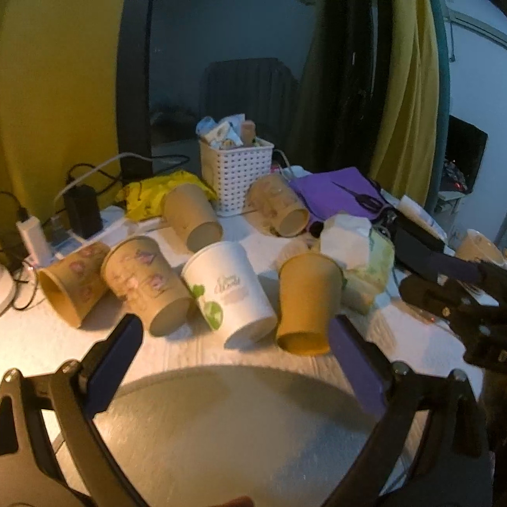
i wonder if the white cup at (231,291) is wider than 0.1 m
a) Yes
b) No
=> b)
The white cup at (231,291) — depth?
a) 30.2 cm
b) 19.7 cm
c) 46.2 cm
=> b)
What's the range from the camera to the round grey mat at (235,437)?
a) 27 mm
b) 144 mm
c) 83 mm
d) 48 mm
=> b)
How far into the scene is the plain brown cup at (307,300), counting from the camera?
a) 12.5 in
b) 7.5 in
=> b)
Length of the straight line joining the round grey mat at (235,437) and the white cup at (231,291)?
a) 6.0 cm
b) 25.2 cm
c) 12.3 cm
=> c)
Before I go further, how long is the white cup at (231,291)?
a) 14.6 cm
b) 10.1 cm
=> b)
